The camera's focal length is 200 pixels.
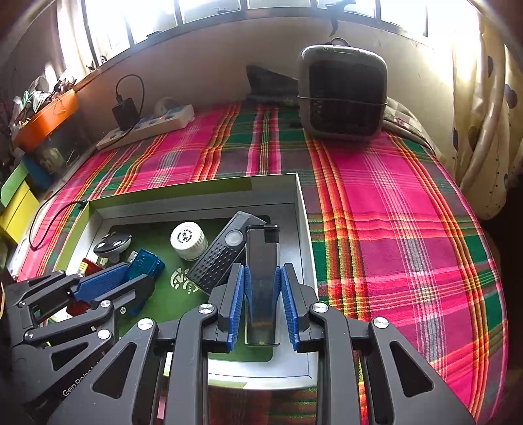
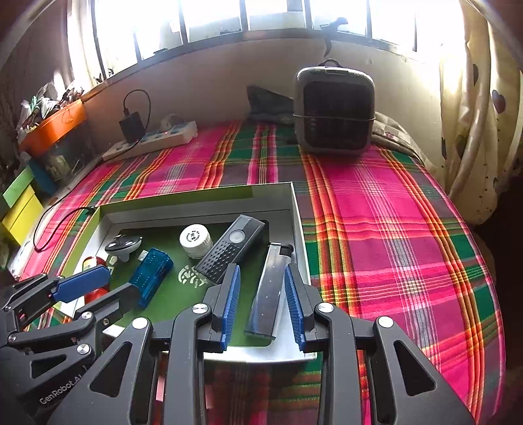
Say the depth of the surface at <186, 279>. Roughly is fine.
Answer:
160 mm.
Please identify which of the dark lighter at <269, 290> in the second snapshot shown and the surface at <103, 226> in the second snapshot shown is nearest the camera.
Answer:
The dark lighter at <269, 290> in the second snapshot shown.
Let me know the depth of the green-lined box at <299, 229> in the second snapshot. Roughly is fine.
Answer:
147 mm.
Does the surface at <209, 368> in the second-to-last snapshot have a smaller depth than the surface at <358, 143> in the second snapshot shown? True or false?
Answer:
True.
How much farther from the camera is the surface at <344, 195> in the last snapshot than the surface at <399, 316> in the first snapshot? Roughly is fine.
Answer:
110 mm.
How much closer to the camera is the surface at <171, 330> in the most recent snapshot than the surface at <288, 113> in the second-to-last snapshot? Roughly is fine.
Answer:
252 mm.
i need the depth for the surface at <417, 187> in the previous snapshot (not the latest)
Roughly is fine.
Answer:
183 mm.
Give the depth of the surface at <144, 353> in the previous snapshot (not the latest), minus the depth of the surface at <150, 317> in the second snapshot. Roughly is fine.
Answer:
-86 mm.
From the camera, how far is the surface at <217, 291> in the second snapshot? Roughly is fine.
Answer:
91 mm.
